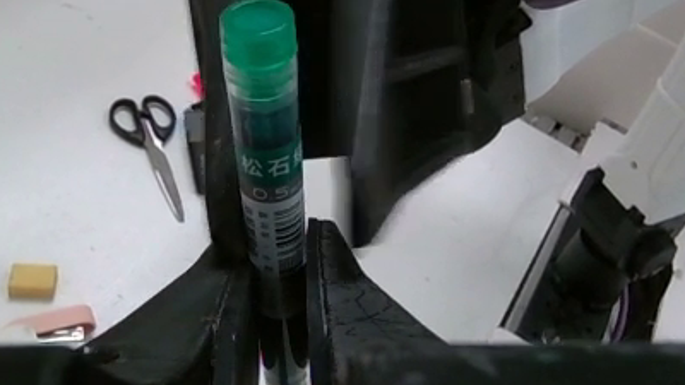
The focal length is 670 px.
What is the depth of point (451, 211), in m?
0.68
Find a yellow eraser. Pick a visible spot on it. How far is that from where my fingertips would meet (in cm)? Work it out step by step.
Where the fingertips would meet: at (288, 230), depth ≈ 14.9 cm
Yellow eraser: at (31, 281), depth ≈ 49.4 cm
Ahead = object depth - fingertip depth = 49.4 - 14.9 = 34.5 cm
Right of the fingertips ≈ -20.4 cm
Down from the fingertips ≈ 7.6 cm
Straight-line distance = √(ahead² + right² + down²) = √(34.5² + (-20.4)² + 7.6²) = 40.8 cm
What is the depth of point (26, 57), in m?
0.68
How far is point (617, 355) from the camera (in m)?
0.03
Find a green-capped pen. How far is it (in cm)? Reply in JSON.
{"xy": [259, 165], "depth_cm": 9.7}
